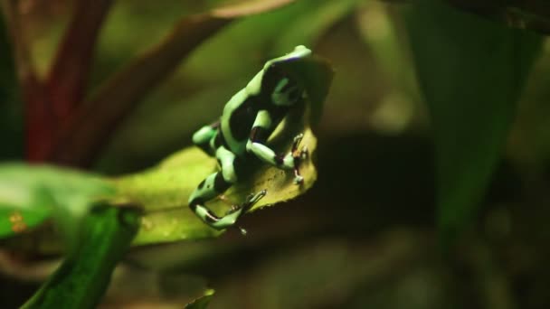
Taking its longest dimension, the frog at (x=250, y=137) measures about 3.5 cm.
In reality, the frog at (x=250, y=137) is 1.6 cm wide.
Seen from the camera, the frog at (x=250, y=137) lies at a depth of 17.3 cm.
